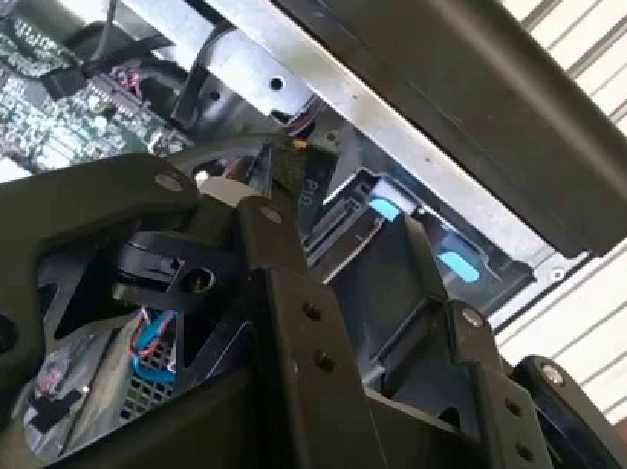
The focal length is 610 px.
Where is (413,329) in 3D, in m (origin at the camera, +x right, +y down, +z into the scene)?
(0.021, 0.019, 0.124)

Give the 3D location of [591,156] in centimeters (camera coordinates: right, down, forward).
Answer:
(8.0, -2.3, 17.4)

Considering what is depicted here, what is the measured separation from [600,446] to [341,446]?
0.184 feet

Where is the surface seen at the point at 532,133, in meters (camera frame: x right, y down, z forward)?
(0.062, -0.028, 0.169)

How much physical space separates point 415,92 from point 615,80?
22.8cm

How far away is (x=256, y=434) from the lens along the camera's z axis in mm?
75

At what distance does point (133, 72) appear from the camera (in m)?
0.30

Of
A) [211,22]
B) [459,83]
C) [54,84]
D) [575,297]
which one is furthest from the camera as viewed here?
[575,297]

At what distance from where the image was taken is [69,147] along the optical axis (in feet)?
1.08

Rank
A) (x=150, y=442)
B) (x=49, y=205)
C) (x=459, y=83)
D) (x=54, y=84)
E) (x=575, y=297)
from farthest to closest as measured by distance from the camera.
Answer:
(x=575, y=297) → (x=54, y=84) → (x=459, y=83) → (x=49, y=205) → (x=150, y=442)

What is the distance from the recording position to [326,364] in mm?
83

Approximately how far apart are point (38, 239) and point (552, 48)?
1.031ft

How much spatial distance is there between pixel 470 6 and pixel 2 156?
0.27 metres

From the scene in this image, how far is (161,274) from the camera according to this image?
106 mm

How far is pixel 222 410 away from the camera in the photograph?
0.248 feet

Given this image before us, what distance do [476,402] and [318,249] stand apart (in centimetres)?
12.1

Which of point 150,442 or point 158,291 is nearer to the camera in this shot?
point 150,442

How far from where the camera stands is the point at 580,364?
441mm

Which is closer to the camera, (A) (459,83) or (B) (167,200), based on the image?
(B) (167,200)

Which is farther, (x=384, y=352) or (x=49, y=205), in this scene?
(x=384, y=352)

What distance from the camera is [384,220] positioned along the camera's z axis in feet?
0.68

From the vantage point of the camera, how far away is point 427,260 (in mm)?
136

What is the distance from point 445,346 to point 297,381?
0.146 ft
